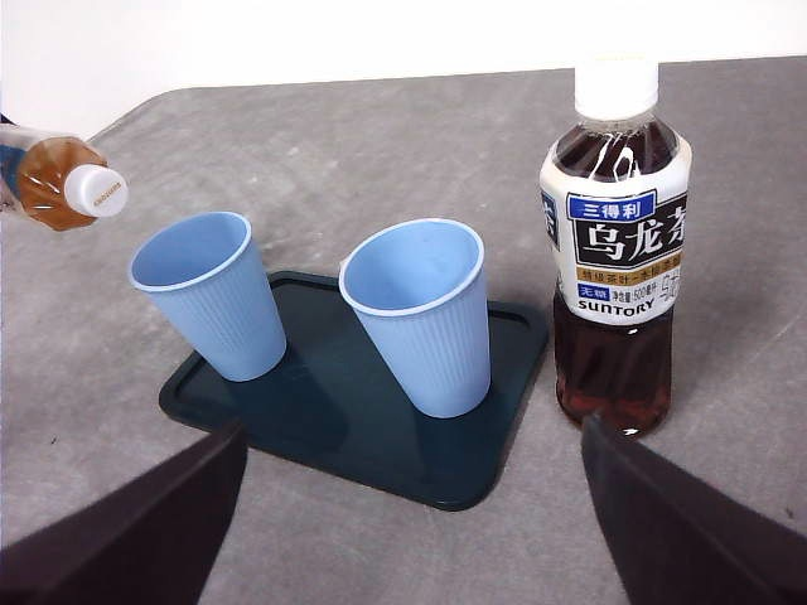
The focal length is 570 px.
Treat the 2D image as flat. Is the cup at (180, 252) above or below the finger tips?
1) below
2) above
2) above
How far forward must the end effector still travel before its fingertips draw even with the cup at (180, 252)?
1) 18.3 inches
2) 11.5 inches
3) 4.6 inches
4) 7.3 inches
2) 11.5 inches
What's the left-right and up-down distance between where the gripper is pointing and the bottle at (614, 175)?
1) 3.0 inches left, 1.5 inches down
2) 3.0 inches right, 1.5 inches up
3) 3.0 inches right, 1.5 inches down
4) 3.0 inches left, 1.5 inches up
2) 3.0 inches right, 1.5 inches up
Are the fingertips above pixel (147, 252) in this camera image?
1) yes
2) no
2) no
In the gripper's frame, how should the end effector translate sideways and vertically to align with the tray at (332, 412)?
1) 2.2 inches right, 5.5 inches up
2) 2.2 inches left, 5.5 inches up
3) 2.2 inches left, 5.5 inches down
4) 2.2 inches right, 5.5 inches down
3) 2.2 inches left, 5.5 inches down
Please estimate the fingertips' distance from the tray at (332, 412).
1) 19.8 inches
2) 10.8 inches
2) 10.8 inches
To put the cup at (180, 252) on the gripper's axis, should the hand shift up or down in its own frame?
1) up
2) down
2) down
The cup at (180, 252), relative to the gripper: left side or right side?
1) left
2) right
1) left
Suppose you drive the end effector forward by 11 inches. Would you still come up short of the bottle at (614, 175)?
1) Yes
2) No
2) No
